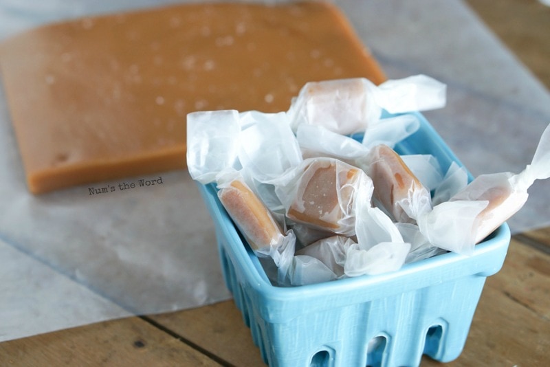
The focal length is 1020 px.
- How wide does the hand have to open to take the wrapped caramel candy @ (324, 194)? Tell me briefly.
- 1.6 inches, roughly.
- I'm about to grab the caramel candy @ (397, 185). How wide is it? Tell me briefly.
- Roughly 0.8 inches.
- Estimate the actual length of the caramel candy @ (397, 185). Tell me briefly.
- Estimated 1.4 inches.
